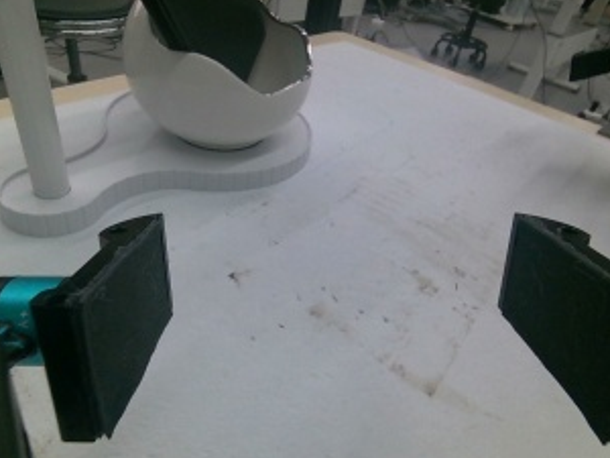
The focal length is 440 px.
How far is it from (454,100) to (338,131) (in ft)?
0.695

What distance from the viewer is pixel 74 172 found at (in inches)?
11.04

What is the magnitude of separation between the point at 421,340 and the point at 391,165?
0.191 m

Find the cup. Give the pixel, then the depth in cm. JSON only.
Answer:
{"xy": [212, 102], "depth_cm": 28.1}

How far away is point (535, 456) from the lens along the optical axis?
0.196m

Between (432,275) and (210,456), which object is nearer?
(210,456)

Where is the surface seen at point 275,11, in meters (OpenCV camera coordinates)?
(-0.150, -1.097, 2.229)

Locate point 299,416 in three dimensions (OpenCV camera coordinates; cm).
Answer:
(-0.2, 8.2, 19.2)

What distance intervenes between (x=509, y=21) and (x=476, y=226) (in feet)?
13.936

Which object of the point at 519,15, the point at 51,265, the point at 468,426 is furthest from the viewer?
the point at 519,15

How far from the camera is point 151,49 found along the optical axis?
0.272m

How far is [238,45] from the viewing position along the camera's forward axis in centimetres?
32.9

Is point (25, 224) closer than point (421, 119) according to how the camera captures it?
Yes

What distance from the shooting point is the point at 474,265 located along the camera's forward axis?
29.7cm

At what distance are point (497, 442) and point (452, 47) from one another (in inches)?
129.90

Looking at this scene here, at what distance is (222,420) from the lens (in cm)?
18.4

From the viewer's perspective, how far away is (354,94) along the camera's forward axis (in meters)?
0.512

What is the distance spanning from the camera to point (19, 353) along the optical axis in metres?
0.070
